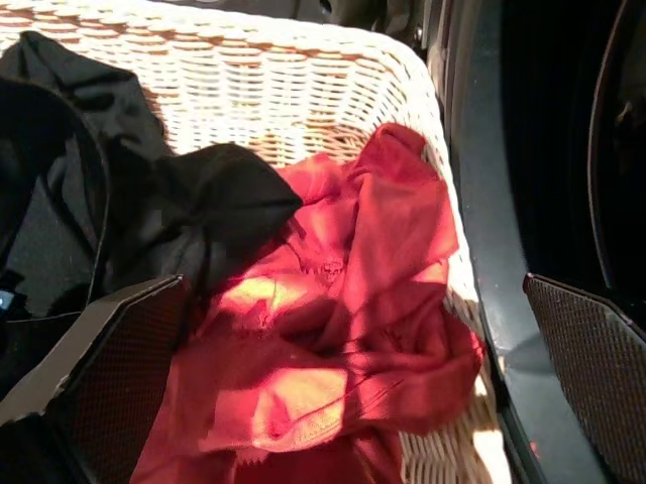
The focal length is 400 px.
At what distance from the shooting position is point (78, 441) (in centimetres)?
6.5

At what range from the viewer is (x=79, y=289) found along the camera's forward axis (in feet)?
0.666

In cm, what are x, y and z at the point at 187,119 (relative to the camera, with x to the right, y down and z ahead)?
(-8.1, -7.4, 24.0)

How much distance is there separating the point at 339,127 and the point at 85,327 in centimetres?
18.4

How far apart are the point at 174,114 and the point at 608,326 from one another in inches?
9.44

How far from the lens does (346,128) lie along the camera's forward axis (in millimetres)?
229

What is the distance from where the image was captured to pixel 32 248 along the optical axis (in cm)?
20.8

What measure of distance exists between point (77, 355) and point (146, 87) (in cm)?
20.6

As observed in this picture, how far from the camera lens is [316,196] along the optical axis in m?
0.202

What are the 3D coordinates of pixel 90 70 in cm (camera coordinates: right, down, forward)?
(-12.5, -9.3, 21.3)

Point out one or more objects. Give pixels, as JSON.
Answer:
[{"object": "red garment", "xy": [354, 304]}]

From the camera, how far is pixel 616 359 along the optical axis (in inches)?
2.66

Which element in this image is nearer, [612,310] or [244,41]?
[612,310]

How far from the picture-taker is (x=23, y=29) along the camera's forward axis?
210mm

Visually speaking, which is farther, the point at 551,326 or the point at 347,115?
the point at 347,115

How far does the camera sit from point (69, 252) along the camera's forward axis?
20.7cm

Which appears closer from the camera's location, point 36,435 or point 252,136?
point 36,435
